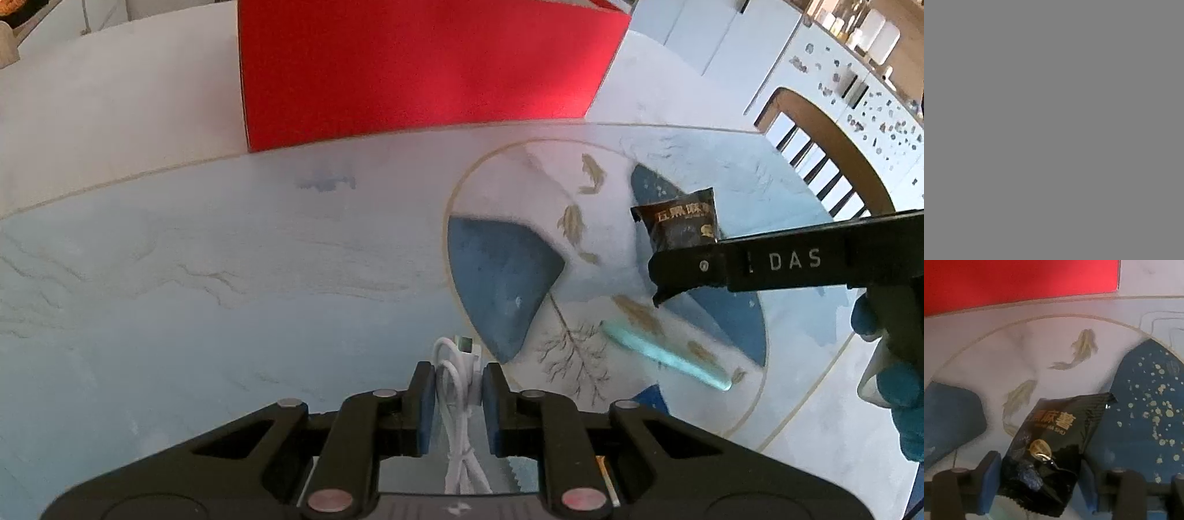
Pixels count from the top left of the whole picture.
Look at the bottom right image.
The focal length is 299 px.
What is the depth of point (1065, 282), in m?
0.265
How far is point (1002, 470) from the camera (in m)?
0.132
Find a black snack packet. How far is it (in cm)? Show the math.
Position in the image: (1052, 446)
Edges: (1022, 508), (1075, 396)
Size in the image = sqrt((1075 - 1022)^2 + (508 - 396)^2) = 124 px
Physical size: about 6.0 cm
Distance from the camera = focal length * physical size / size in the image = 299 * 6.0 / 124 = 14.5 cm
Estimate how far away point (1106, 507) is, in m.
0.099
